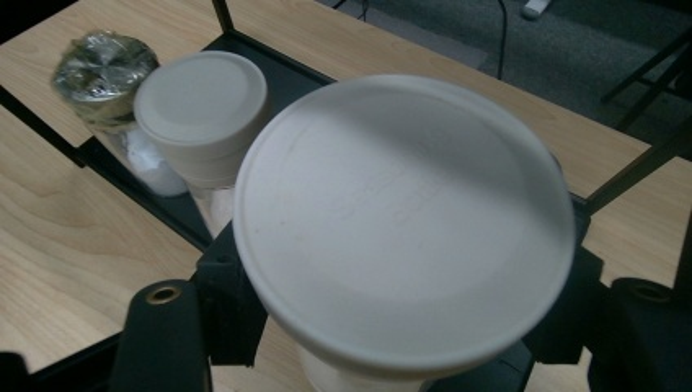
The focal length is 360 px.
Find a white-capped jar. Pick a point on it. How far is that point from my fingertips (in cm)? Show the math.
Where the fingertips would meet: pixel (373, 217), depth ≈ 11.2 cm
White-capped jar: pixel (203, 113), depth ≈ 15.1 cm
Ahead = object depth − fingertip depth = 15.1 − 11.2 = 3.9 cm
Right of the fingertips ≈ -6.9 cm
Down from the fingertips ≈ -4.2 cm
Straight-line distance = √(ahead² + right² + down²) = √(3.9² + (-6.9)² + (-4.2)²) = 9.0 cm
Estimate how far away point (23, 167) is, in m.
0.318
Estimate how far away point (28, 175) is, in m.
0.313
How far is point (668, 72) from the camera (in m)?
0.762
